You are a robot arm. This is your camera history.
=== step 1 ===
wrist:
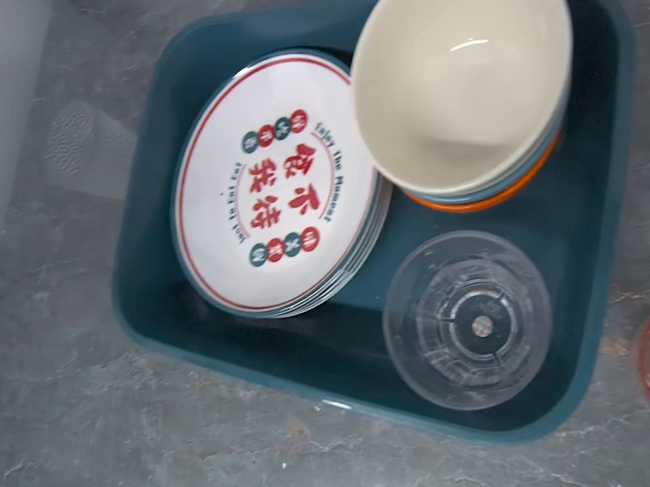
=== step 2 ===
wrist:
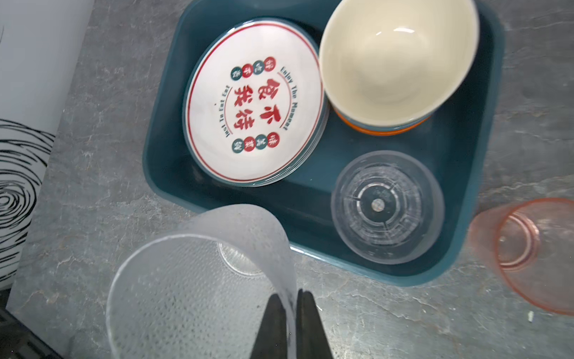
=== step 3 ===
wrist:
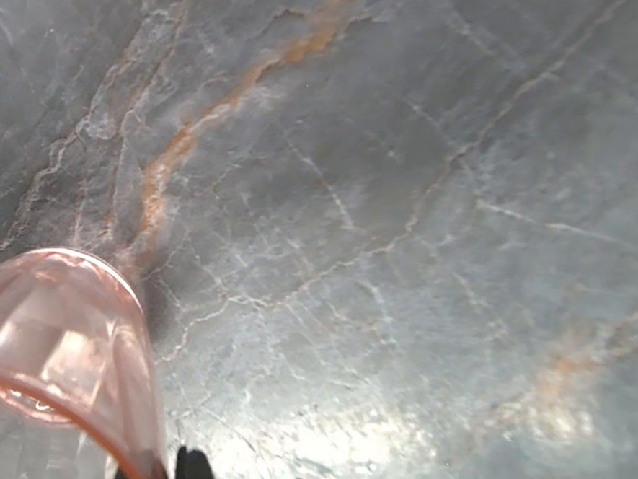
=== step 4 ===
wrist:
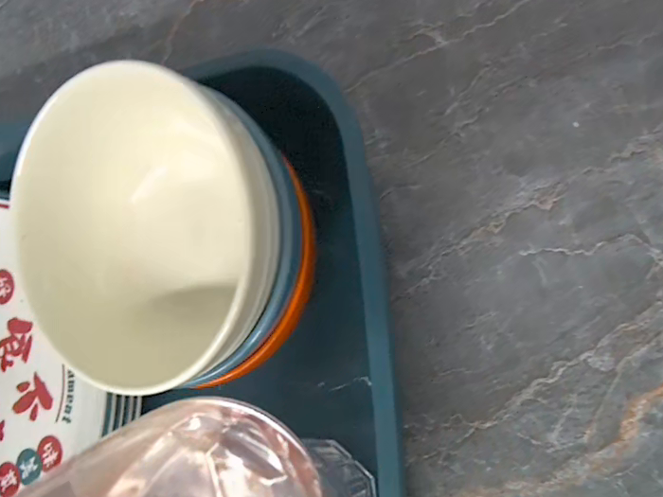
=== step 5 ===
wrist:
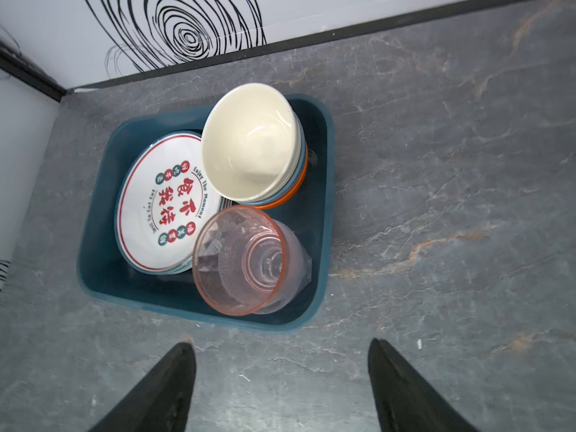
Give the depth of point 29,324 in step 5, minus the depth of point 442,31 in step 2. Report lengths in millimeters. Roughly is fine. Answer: 254 mm
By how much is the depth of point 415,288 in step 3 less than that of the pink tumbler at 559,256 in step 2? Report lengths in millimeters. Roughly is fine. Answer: 79 mm
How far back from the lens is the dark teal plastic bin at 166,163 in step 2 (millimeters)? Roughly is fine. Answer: 319 mm
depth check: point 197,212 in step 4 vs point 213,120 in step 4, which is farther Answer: point 197,212 in step 4
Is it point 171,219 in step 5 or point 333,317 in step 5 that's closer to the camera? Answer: point 333,317 in step 5
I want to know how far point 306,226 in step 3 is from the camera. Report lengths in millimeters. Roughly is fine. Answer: 140 mm
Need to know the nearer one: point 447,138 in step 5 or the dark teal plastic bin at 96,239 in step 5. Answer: point 447,138 in step 5
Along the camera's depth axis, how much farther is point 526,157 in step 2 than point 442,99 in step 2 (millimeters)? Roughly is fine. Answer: 67 mm
